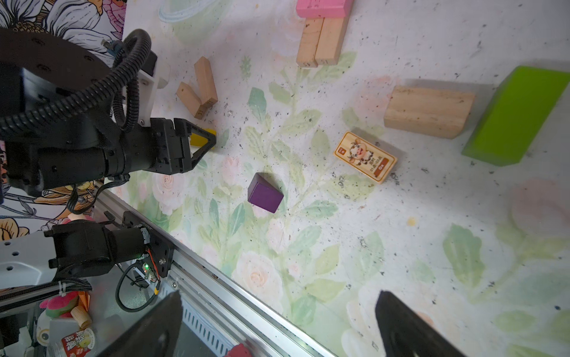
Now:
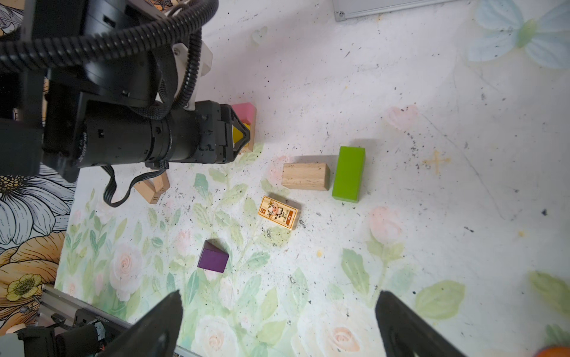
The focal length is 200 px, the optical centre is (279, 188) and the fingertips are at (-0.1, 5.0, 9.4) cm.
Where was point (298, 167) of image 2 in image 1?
[420, 94]
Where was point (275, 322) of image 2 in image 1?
[330, 281]
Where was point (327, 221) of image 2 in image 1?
[437, 183]
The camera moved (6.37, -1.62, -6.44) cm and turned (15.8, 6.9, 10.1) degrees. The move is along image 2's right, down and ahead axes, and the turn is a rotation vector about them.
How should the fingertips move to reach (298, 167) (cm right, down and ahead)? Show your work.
Same point in image 1: (420, 94)
Lens distortion: small
With the camera's turn undone = (420, 94) rotated by (-15.8, -6.9, -10.1) degrees = (365, 141)
Parallax in x = 365 - 298 = 67 px
Pixels from centre = 365 - 279 = 86 px
Depth = (focal length * move right - pixels from centre * move ahead) / parallax = (200 * 6.37 - 86 * (-6.44)) / 67 = (1274 - (-553.84)) / 67 = 1827.84 / 67 = 27.3 cm
Right of the camera ~ 2.5 cm
Down from the camera ~ -2.7 cm
Offset = (right, down, depth) - fingertips = (2.5, -2.7, 27.3) - (-0.1, 5.0, 9.4) = (2.6, -7.7, 17.9) cm
Between the fingers? no
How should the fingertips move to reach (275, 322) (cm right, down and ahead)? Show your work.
Same point in image 1: (330, 281)
Lens distortion: small
With the camera's turn undone = (330, 281) rotated by (-15.8, -6.9, -10.1) degrees = (335, 344)
Parallax in x = 335 - 275 = 60 px
Pixels from centre = 335 - 279 = 56 px
Depth = (focal length * move right - pixels from centre * move ahead) / parallax = (200 * 6.37 - 56 * (-6.44)) / 60 = (1274 - (-360.64)) / 60 = 1634.64 / 60 = 27.2 cm
Right of the camera ~ -0.6 cm
Down from the camera ~ 17.0 cm
Offset = (right, down, depth) - fingertips = (-0.6, 17.0, 27.2) - (-0.1, 5.0, 9.4) = (-0.5, 12.0, 17.8) cm
Between the fingers? no
